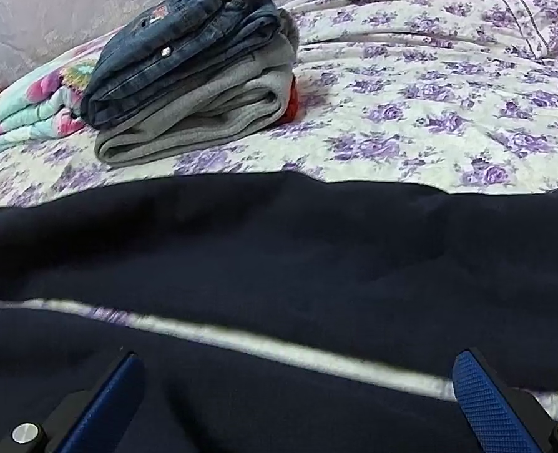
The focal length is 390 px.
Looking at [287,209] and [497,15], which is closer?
[287,209]

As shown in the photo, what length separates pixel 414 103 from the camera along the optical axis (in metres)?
0.401

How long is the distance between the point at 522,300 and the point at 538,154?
0.651 ft

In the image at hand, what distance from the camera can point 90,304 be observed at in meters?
0.219

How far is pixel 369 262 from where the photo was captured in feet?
0.644

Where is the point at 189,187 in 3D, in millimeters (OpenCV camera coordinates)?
(-57, -25, 242)

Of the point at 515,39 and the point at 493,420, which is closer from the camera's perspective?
the point at 493,420

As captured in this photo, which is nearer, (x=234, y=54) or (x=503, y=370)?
(x=503, y=370)

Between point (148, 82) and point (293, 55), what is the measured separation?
0.153 m

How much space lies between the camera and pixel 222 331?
18.2cm

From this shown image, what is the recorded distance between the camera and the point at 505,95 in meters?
0.400

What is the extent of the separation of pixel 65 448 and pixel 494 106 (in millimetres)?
465

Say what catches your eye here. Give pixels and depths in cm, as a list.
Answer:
- floral bed [517,118]: 34.4 cm

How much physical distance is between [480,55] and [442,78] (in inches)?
6.42

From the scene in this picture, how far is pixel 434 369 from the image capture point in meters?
0.144

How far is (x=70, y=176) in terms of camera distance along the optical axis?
1.343ft

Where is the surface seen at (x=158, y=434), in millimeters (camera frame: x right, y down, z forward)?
(-48, 80, 128)

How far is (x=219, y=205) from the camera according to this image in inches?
9.39
